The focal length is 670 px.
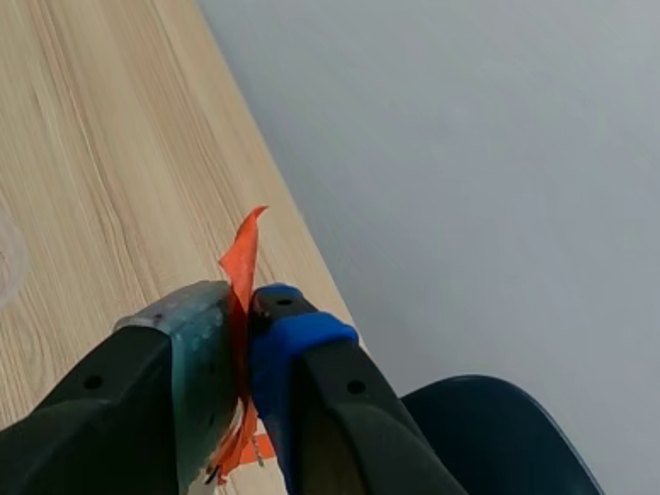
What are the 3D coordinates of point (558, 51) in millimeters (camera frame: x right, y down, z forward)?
(301, -257, 906)

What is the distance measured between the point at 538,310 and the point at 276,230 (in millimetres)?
690

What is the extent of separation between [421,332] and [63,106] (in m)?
0.827

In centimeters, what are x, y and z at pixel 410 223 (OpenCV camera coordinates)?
(13.1, -3.8, 109.8)

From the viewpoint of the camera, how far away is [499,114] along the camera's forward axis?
96.7cm

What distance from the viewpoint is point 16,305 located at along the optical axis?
1.448 feet

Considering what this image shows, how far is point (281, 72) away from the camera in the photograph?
954 millimetres

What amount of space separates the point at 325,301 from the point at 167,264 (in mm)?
164

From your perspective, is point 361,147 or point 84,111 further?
point 361,147

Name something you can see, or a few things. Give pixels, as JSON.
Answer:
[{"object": "tag", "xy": [245, 257]}]

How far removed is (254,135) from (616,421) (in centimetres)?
103.6

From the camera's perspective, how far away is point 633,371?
1274mm

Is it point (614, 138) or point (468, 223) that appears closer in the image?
point (614, 138)

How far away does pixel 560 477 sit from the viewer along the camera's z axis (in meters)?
0.578

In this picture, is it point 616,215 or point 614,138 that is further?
point 616,215

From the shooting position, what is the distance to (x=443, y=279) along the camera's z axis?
1.167 m

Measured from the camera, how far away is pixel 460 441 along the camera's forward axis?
604 mm

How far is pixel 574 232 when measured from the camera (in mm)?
1082
